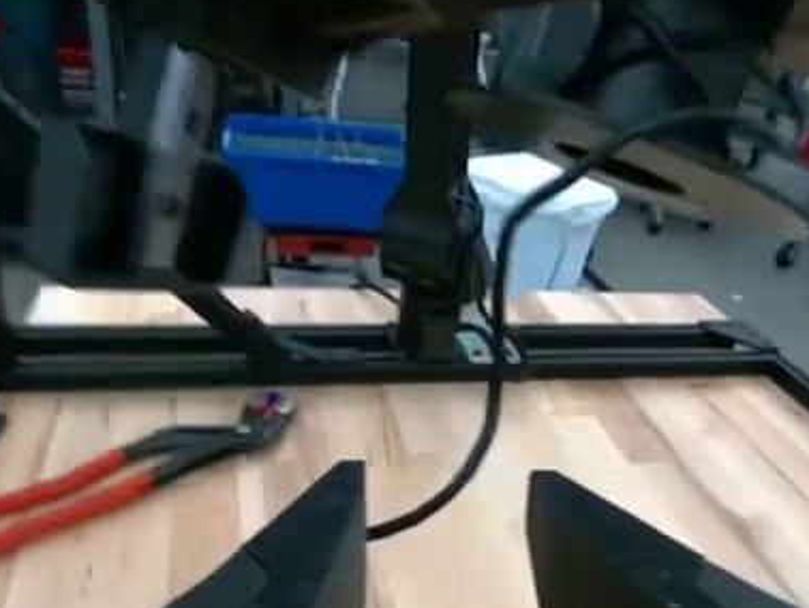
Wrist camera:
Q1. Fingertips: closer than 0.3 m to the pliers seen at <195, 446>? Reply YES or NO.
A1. NO

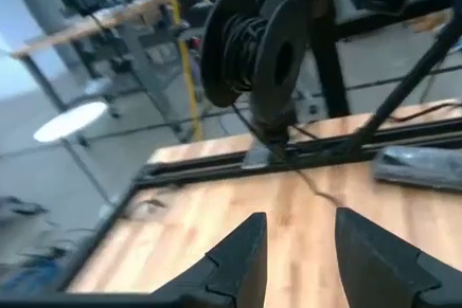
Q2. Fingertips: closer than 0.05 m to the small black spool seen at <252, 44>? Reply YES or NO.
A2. NO

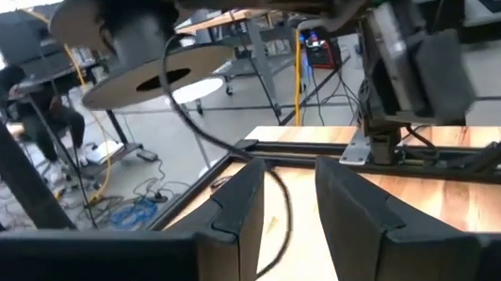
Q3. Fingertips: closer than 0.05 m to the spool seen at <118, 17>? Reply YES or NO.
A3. NO

